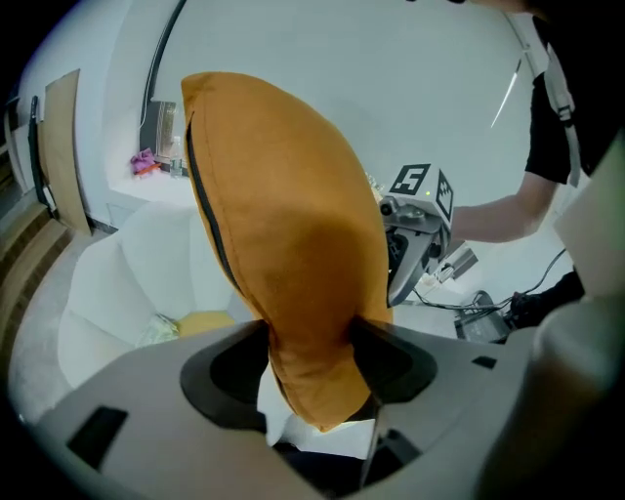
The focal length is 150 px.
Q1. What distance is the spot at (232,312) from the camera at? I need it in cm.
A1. Around 49.9 cm.

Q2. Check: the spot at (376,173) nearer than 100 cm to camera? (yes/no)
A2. yes

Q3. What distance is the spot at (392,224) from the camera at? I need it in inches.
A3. Depth: 7.6 in.

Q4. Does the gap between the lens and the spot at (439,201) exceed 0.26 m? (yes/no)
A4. no

